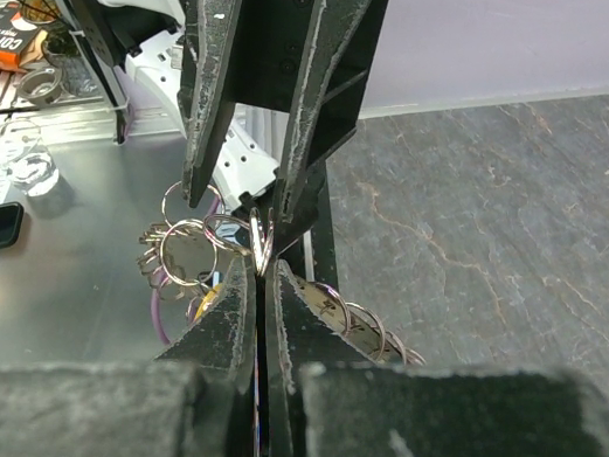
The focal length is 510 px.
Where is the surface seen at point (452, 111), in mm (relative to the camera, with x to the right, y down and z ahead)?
(227, -181, 786)

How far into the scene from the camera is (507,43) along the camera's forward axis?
768 millimetres

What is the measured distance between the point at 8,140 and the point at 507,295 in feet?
2.623

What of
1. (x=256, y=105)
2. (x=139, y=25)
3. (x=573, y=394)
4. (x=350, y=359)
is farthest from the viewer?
(x=139, y=25)

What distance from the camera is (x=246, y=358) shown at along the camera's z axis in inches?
3.12

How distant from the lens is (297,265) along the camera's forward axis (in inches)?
25.53

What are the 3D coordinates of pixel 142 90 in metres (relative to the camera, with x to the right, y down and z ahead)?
(-0.267, -0.226, 0.800)

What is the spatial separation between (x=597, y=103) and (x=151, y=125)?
0.692 meters

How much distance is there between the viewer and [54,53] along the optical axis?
79.9 centimetres

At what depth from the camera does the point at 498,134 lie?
2.465 ft

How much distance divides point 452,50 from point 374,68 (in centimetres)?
11.9

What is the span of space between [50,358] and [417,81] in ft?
2.183

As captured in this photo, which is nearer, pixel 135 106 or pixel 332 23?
pixel 332 23

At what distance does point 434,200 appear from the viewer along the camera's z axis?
0.692 meters

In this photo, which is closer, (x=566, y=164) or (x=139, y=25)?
(x=139, y=25)

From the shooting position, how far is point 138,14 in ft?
1.599

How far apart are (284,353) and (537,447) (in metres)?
0.052

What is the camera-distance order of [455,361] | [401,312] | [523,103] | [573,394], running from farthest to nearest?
[523,103] > [401,312] > [455,361] > [573,394]

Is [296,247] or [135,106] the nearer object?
[296,247]

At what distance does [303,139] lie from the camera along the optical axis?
0.461ft

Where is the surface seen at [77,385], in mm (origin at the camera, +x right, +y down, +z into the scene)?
(-15, 10, 33)

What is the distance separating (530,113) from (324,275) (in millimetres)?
411

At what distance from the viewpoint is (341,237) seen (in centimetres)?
66.8
